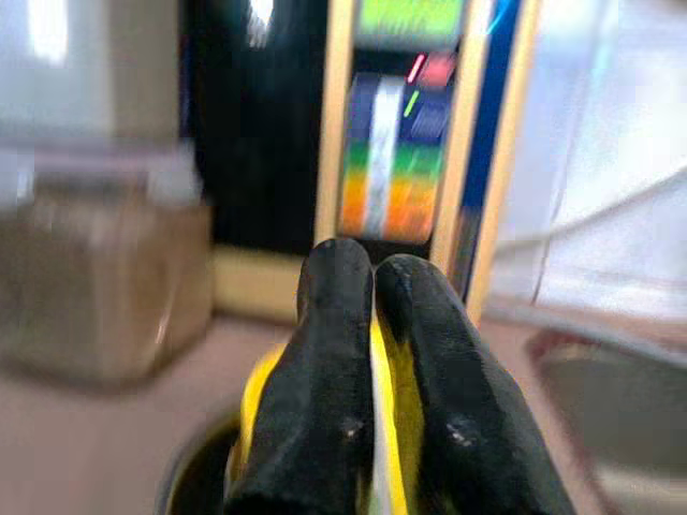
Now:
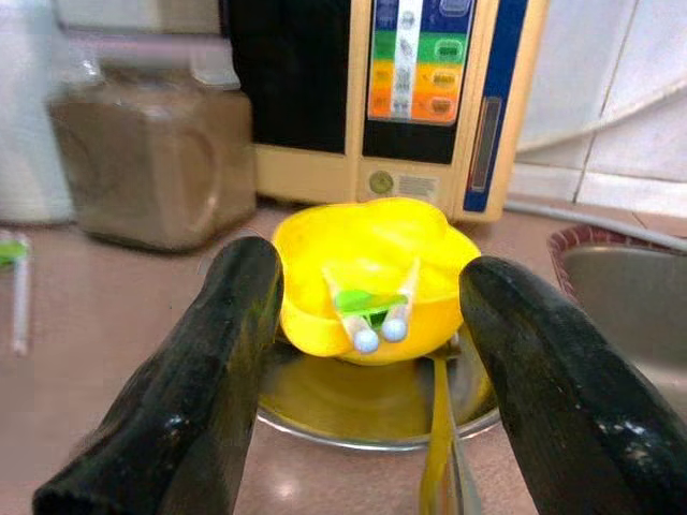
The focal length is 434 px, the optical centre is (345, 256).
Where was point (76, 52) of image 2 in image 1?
[10, 161]
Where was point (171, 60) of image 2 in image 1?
[123, 174]
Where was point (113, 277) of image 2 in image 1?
[27, 432]
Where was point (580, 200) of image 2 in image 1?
[540, 298]
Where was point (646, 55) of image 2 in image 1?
[591, 167]
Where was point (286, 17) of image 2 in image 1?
[252, 126]
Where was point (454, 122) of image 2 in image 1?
[430, 237]
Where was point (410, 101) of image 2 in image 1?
[384, 216]
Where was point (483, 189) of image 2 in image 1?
[460, 303]
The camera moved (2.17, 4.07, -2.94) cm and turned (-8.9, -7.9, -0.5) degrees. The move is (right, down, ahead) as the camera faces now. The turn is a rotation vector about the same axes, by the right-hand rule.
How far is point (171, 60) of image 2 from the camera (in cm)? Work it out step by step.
Same point in image 1: (123, 174)
Lens distortion: small
With the camera's turn undone = (123, 174) rotated by (8.9, 7.9, 0.5) degrees = (188, 107)
Disparity in y = 107 − 60 = 47 px
Pixels from centre = 107 − 256 = -149 px
Depth = (focal length × move down − pixels from centre × move ahead) ÷ disparity = (434 × 4.07 − (-149) × (-2.94)) ÷ 47 = (1766.38 − 438.06) ÷ 47 = 1328.32 ÷ 47 = 28.3 cm
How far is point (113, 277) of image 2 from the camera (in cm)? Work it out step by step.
Same point in image 1: (27, 432)
Lens distortion: small
With the camera's turn undone = (27, 432) rotated by (8.9, 7.9, 0.5) degrees = (122, 345)
Disparity in y = 345 − 277 = 68 px
Pixels from centre = 345 − 256 = 89 px
Depth = (focal length × move down − pixels from centre × move ahead) ÷ disparity = (434 × 4.07 − 89 × (-2.94)) ÷ 68 = (1766.38 − (-261.66)) ÷ 68 = 2028.04 ÷ 68 = 29.8 cm
